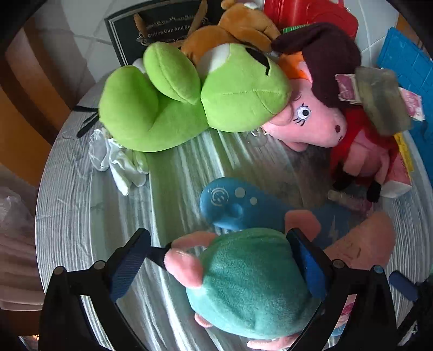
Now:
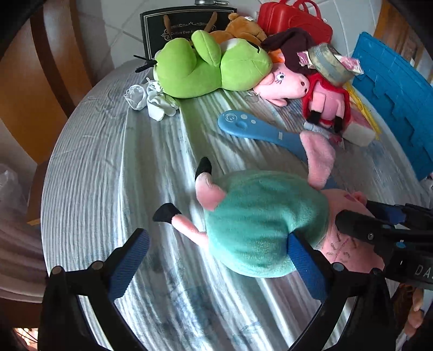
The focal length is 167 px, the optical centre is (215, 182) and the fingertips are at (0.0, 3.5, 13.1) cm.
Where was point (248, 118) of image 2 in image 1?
[246, 195]
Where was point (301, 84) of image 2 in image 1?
[335, 130]
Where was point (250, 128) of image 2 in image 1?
[248, 214]
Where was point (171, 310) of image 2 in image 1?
out of view
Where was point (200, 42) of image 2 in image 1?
[156, 71]
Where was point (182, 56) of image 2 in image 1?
[128, 106]
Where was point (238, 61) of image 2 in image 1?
[230, 96]
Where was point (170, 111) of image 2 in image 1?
[138, 179]
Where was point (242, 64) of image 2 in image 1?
[238, 99]
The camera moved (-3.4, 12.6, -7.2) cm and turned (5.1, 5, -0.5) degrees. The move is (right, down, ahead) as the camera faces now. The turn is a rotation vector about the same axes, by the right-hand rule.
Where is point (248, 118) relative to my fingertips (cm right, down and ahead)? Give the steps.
Match in image 1: (246, 195)
Lens distortion: small
Corrected for the turn = (246, 195) rotated by (-5.1, -5, 0.5) degrees = (231, 210)
Disparity in y = 210 - 118 = 92 px
Pixels from centre = 210 - 182 = 28 px
Depth = (focal length × move down - pixels from centre × move ahead) / disparity = (167 × 12.6 - 28 × (-7.2)) / 92 = (2104.2 - (-201.6)) / 92 = 2305.8 / 92 = 25.1 cm
Right of the camera ≈ 5.3 cm
Down from the camera ≈ -10.3 cm
From the fingertips = (right, down, depth) - fingertips = (5.3, -10.3, 25.1) - (0.0, 3.5, 13.1) = (5.3, -13.8, 12.0) cm
If I closed now, would that point be between the fingertips? no
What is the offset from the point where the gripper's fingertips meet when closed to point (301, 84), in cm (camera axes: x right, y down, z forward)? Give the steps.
Match in image 1: (335, 130)
Lens distortion: too large to triangulate
Depth ≈ 21.9 cm
Right of the camera ≈ 14.5 cm
Down from the camera ≈ -16.6 cm
From the fingertips = (right, down, depth) - fingertips = (14.5, -16.6, 21.9) - (0.0, 3.5, 13.1) = (14.5, -20.1, 8.8) cm
If I closed now, would that point be between the fingertips? no
